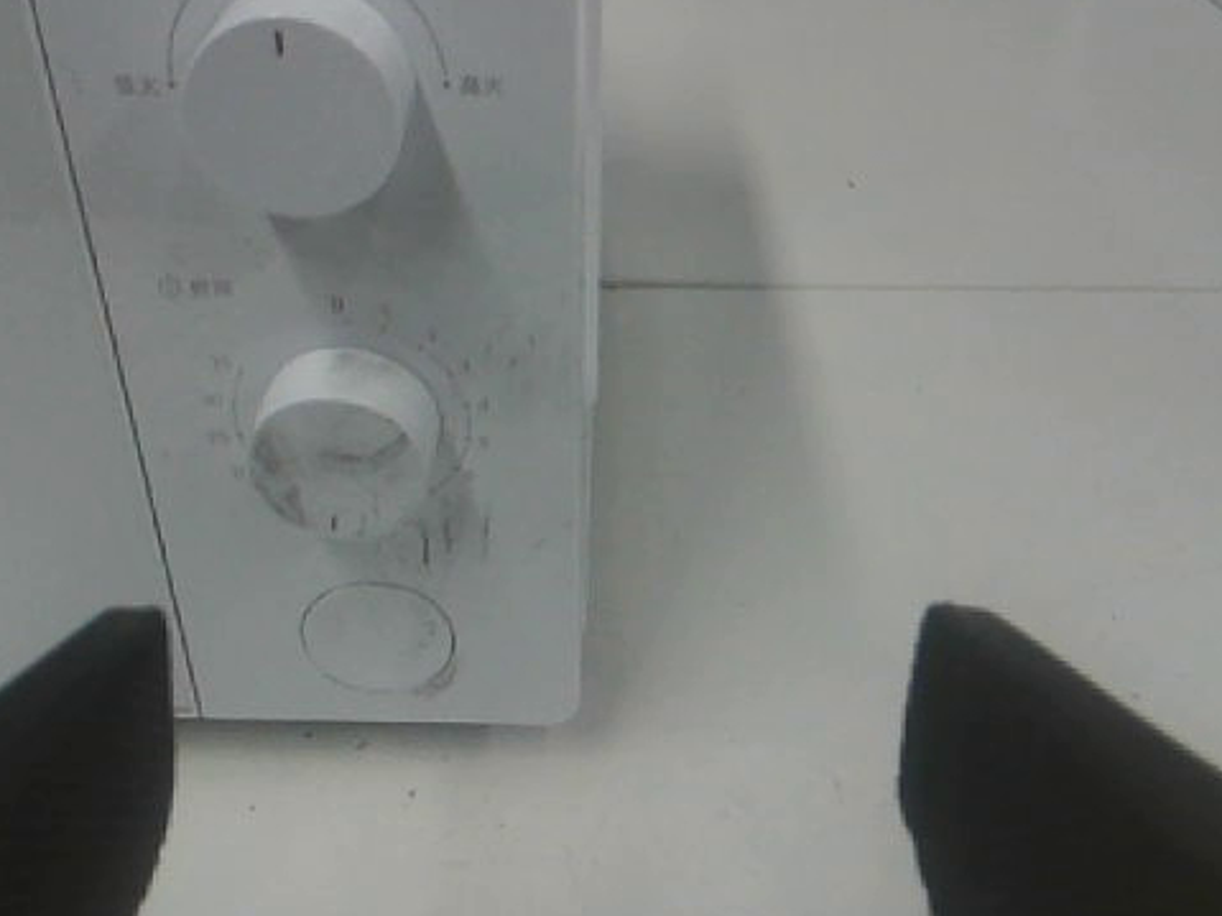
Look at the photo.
* **straight-line distance the white microwave at x=164, y=128 to the round button at x=378, y=639:** 13.0 centimeters
* **the round button at x=378, y=639 width:** 3.6 centimeters
* **more distant: the white microwave at x=164, y=128 or the round button at x=378, y=639:** the round button
* **the dial at x=299, y=77 camera depth:** 20.7 centimeters
